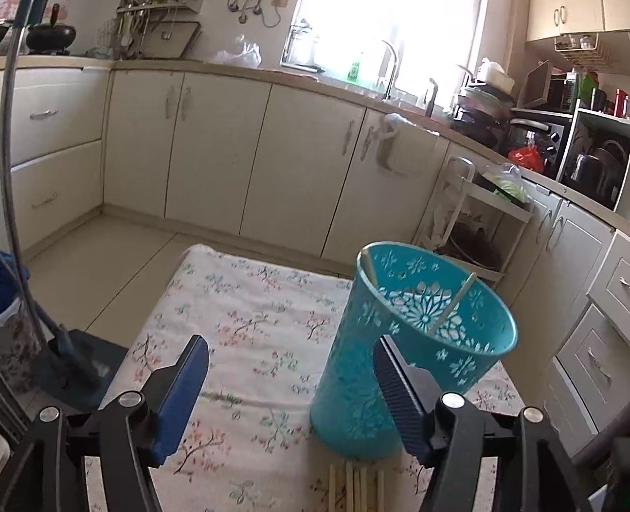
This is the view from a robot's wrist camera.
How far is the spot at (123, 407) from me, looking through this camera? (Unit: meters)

0.06

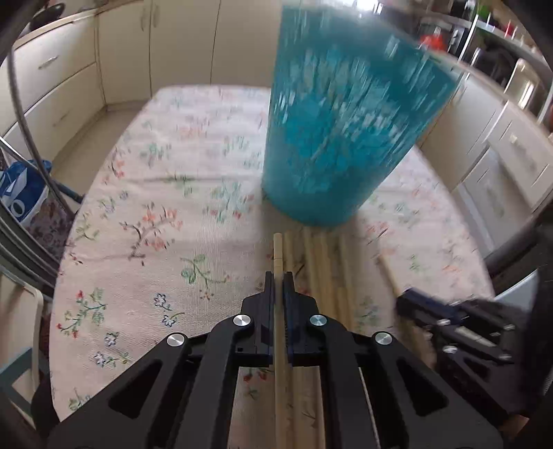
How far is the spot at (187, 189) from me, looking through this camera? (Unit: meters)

0.18

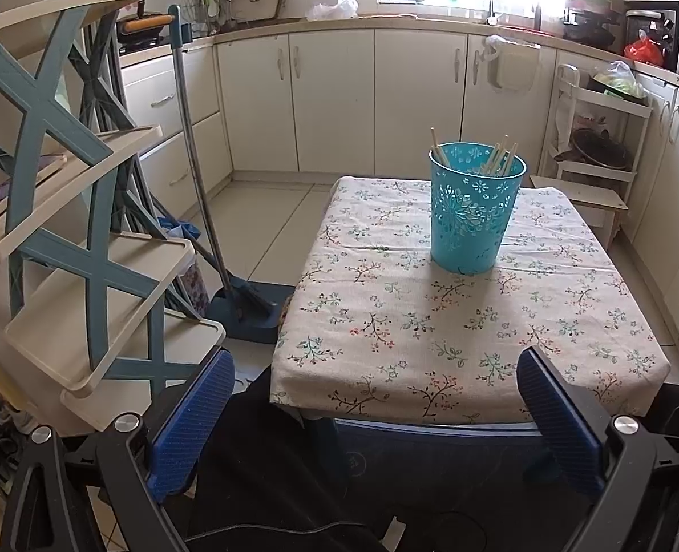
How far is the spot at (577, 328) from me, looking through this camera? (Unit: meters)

0.38

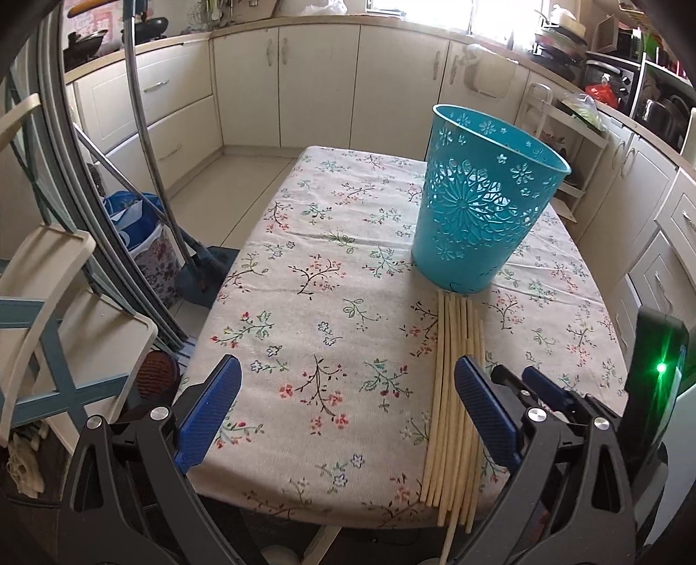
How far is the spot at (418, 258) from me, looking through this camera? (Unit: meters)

0.28

